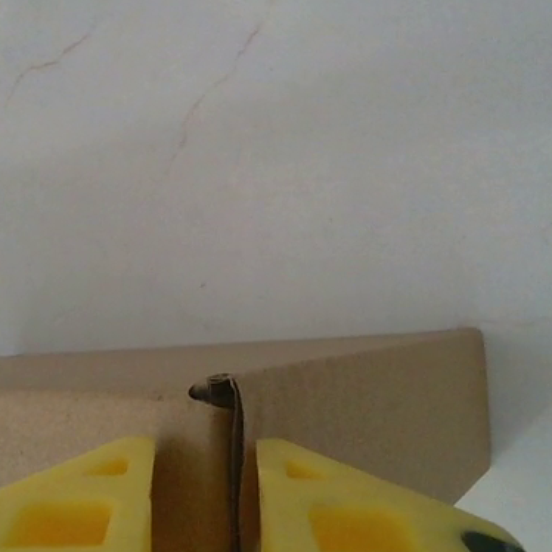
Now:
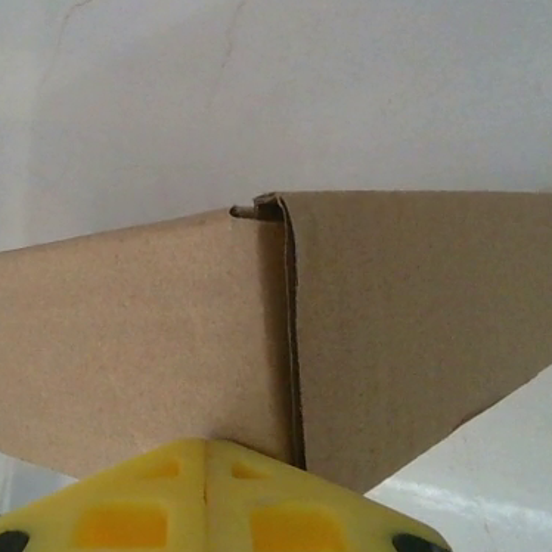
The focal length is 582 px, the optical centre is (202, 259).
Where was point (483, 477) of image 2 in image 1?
out of view
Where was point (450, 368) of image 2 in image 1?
hidden
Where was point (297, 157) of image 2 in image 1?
[239, 255]
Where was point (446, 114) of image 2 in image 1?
[382, 240]
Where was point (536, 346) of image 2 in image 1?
[452, 483]
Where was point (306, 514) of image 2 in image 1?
on the gripper
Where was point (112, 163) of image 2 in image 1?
[51, 227]
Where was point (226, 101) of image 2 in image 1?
[175, 189]
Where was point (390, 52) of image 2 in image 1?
[336, 174]
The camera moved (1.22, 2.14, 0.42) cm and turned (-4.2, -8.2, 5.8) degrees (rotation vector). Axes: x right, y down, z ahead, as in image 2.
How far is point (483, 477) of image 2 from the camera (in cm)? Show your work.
Same point in image 1: out of view, so can't triangulate
Depth ≈ 22.0 cm
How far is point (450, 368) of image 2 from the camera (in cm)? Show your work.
Same point in image 1: hidden, so can't triangulate
Depth ≈ 12.2 cm
